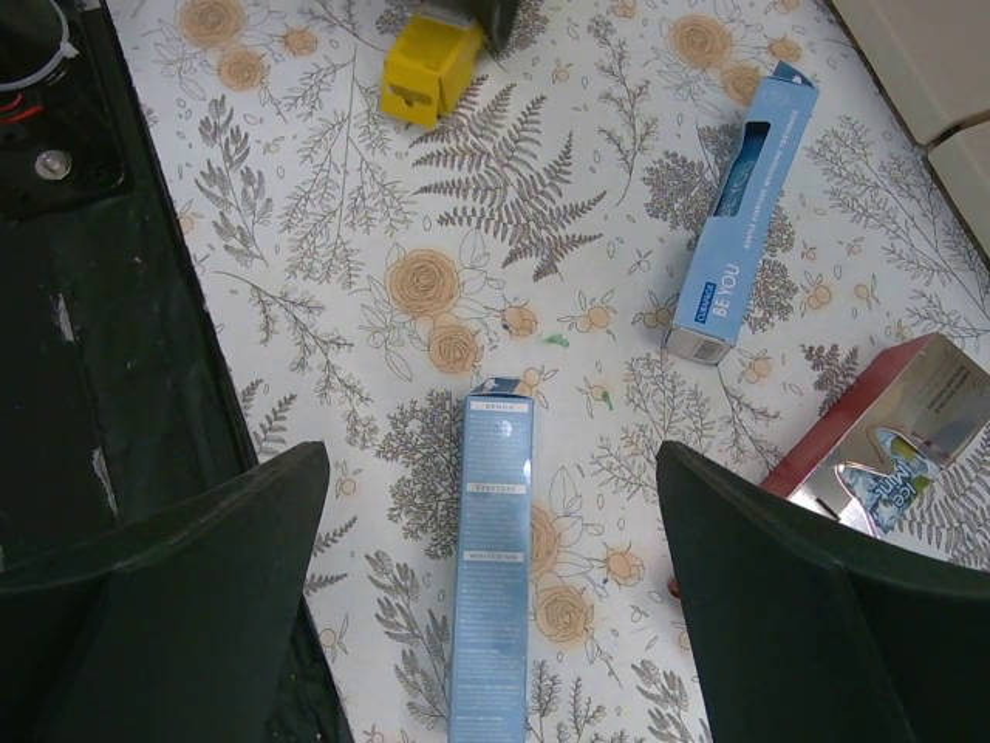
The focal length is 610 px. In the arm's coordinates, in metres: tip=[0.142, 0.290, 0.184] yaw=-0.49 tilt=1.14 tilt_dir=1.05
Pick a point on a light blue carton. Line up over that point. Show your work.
Light blue carton: at (703, 333)
Where the gripper would land: (479, 496)
Gap right in the picture ~ 0.110 m
Gap up in the picture ~ 0.079 m
Picture right, in the arm's axes = (cos(yaw), sin(yaw)) = (cos(-0.49), sin(-0.49)) = (0.882, -0.471)
Picture up, in the arm's axes = (-sin(yaw), cos(yaw)) = (0.471, 0.882)
Move = gap right * picture right + gap up * picture up = 0.110 * (0.882, -0.471) + 0.079 * (0.471, 0.882) = (0.134, 0.018) m
Target = tip + move = (0.142, 0.290) + (0.134, 0.018) = (0.276, 0.308) m
Distance to move = sqrt(0.134**2 + 0.018**2) = 0.135 m
Lined up before the move (within 0.02 m)? 0.135 >= 0.02, so no
